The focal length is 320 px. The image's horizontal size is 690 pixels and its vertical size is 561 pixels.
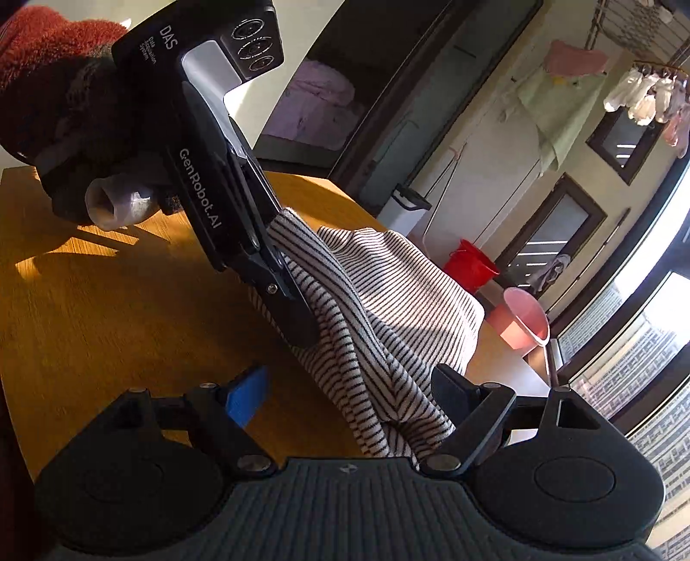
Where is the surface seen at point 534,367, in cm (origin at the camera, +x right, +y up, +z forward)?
(110.8, -45.0, 168.9)

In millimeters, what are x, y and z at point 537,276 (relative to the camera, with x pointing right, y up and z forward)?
(1352, 123, 2062)

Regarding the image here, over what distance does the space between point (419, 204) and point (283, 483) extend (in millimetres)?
1905

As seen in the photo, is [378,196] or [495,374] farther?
[378,196]

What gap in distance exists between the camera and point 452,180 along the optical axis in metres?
2.12

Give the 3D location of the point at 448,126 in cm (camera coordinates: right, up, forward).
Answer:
(70.7, 122.5, 205.7)

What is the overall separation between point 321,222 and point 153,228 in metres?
0.24

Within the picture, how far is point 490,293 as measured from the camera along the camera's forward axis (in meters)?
2.29

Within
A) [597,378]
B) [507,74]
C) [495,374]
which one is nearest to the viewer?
[495,374]

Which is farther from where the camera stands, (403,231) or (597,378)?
(403,231)

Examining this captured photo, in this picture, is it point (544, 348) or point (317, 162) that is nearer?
point (544, 348)

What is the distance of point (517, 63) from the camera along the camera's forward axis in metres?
1.64

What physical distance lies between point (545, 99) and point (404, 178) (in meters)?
1.20

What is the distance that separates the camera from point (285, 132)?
5.864ft

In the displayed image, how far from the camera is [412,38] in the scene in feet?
4.11

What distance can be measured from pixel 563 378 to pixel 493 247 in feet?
3.61

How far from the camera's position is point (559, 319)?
6.559 ft

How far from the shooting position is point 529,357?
1829 millimetres

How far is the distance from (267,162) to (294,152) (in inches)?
9.13

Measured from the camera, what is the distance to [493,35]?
153.9 centimetres

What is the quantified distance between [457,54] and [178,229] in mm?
2289

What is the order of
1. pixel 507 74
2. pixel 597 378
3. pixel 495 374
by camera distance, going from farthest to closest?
pixel 507 74
pixel 597 378
pixel 495 374

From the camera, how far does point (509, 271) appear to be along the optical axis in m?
2.19
